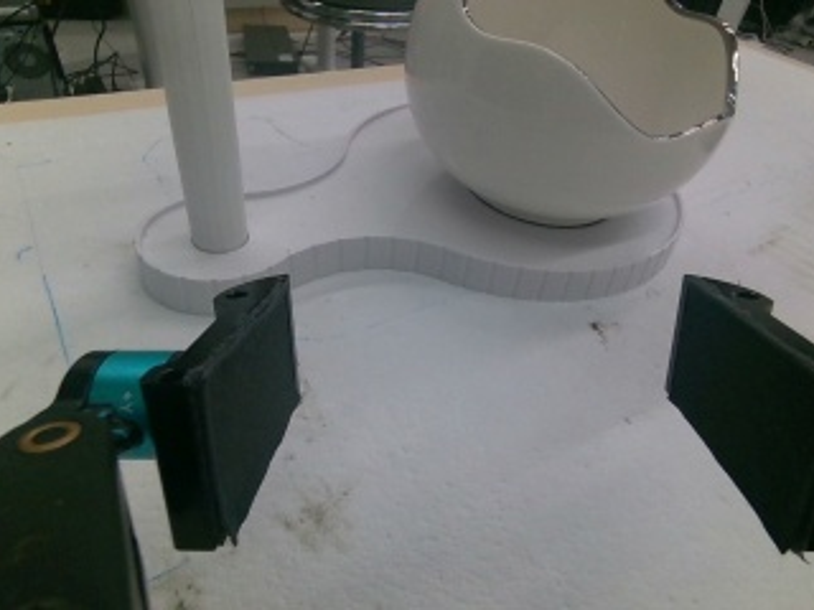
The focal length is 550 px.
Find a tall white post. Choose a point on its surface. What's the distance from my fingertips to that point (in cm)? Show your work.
Where the fingertips would meet: pixel (482, 341), depth ≈ 11.4 cm
Tall white post: pixel (189, 44), depth ≈ 15.7 cm
Forward = object depth - fingertip depth = 15.7 - 11.4 = 4.3 cm
Right of the fingertips ≈ -8.0 cm
Down from the fingertips ≈ -8.2 cm
Total distance = √(forward² + right² + down²) = √(4.3² + (-8.0)² + (-8.2)²) = 12.2 cm
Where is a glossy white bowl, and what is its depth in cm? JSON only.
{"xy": [571, 92], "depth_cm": 17.5}
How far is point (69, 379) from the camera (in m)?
0.079
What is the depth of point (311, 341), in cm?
18.9
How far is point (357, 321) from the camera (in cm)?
19.9
